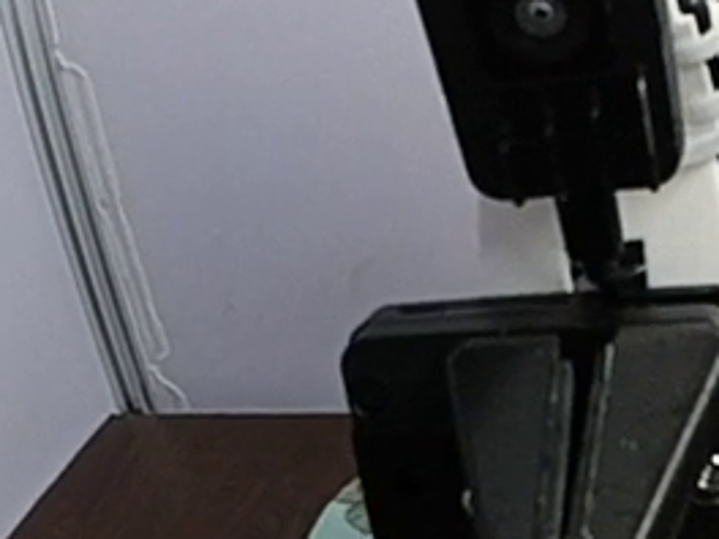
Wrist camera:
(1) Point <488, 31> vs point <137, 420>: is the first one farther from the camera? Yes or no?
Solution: No
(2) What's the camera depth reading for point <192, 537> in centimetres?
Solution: 69.8 cm
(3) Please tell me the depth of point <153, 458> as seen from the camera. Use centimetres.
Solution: 82.1 cm
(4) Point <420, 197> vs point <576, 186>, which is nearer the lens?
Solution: Point <576, 186>
